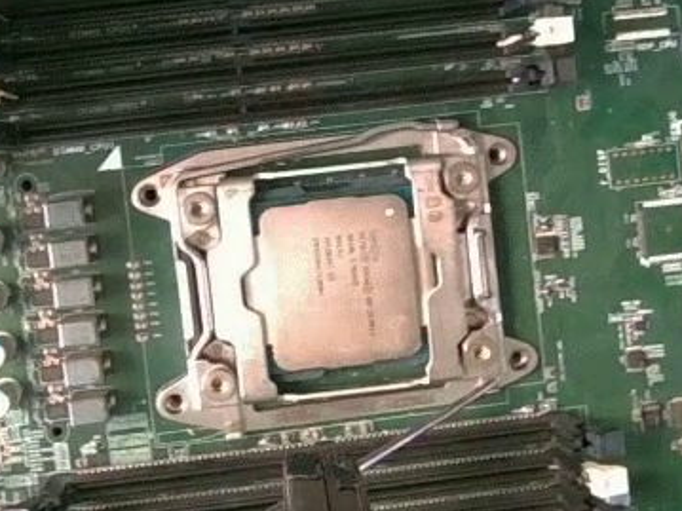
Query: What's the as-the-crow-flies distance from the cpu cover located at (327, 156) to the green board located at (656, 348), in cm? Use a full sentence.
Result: As the crow flies, the cpu cover located at (327, 156) to the green board located at (656, 348) is 10.6 centimetres.
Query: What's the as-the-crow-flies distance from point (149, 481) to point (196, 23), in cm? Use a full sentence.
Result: As the crow flies, point (149, 481) to point (196, 23) is 12.2 centimetres.
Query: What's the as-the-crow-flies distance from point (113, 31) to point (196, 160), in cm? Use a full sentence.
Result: As the crow flies, point (113, 31) to point (196, 160) is 4.1 centimetres.
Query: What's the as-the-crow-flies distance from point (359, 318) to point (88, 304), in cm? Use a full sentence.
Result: As the crow flies, point (359, 318) to point (88, 304) is 7.1 centimetres.
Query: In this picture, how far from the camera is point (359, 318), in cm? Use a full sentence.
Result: The estimated depth of point (359, 318) from the camera is 19.8 centimetres.
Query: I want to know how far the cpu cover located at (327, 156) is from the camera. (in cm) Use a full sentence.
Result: Measured from the camera, the cpu cover located at (327, 156) is 19.9 centimetres away.
